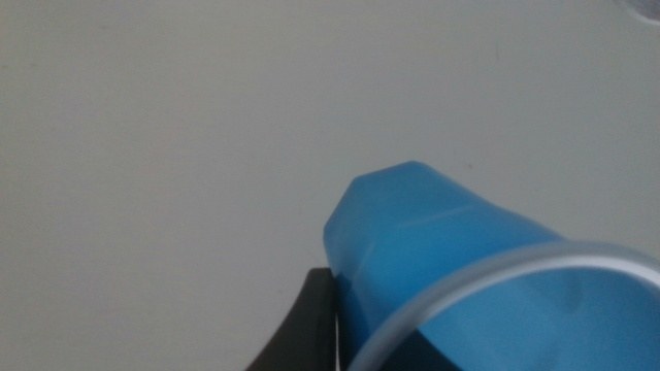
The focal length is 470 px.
Judging from the image, how far is the spot at <64, 97> from the cup near <443, 247> (inches)?
8.1
Judging from the image, how far is the spot at <451, 127> from the spot at <73, 153> (inches)?
8.2
Judging from the image, how far is the spot at <556, 63> from the spot at <1, 253> (inches)?
12.8
Judging from the image, how far is the spot at <62, 284> from the spot at <598, 70> (inches)?
12.9
distance from camera to the spot at <451, 127> (inches)?
10.7
Tell which is farther away: the spot at <1, 253> or the cup near <443, 247>.
spot at <1, 253>
